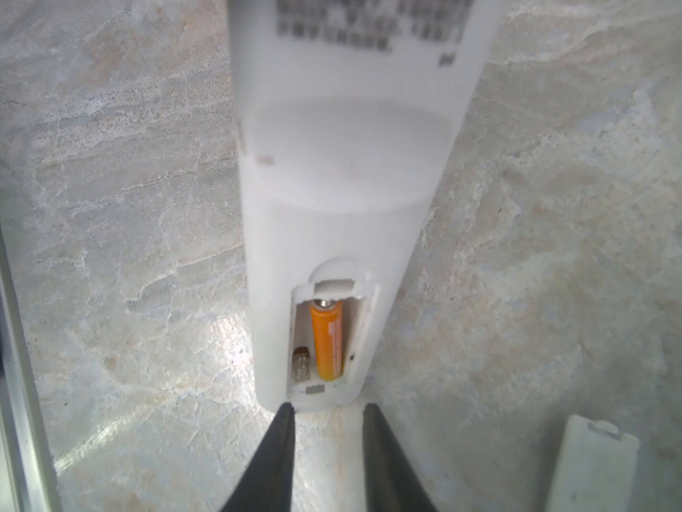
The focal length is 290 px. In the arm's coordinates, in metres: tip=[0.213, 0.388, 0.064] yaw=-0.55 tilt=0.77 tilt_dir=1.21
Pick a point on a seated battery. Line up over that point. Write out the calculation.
Seated battery: pixel (328, 341)
Where the gripper would land: (335, 404)
Offset right in the image ≈ 0.001 m
Offset up in the image ≈ 0.023 m
Image right, in the arm's axes = (cos(yaw), sin(yaw)) = (cos(-0.55), sin(-0.55)) = (0.853, -0.523)
Image up, in the arm's axes = (-sin(yaw), cos(yaw)) = (0.523, 0.853)
Move = offset right × image right + offset up × image up = 0.001 × (0.853, -0.523) + 0.023 × (0.523, 0.853) = (0.013, 0.019) m
Goal = tip + move = (0.213, 0.388) + (0.013, 0.019) = (0.226, 0.407) m
Distance to move = √(0.013² + 0.019²) = 0.023 m
Lined up before moving (within 0.02 m)? 0.023 ≥ 0.02, so no
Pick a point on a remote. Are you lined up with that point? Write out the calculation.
Remote: pixel (340, 177)
Where the gripper would land: (335, 404)
Offset right in the image ≈ 0.012 m
Offset up in the image ≈ 0.053 m
Image right, in the arm's axes = (cos(yaw), sin(yaw)) = (cos(-0.55), sin(-0.55)) = (0.853, -0.523)
Image up, in the arm's axes = (-sin(yaw), cos(yaw)) = (0.523, 0.853)
Move = offset right × image right + offset up × image up = 0.012 × (0.853, -0.523) + 0.053 × (0.523, 0.853) = (0.038, 0.039) m
Goal = tip + move = (0.213, 0.388) + (0.038, 0.039) = (0.251, 0.427) m
Distance to move = √(0.038² + 0.039²) = 0.054 m
Lined up (within 0.02 m)? 0.054 ≥ 0.02, so no
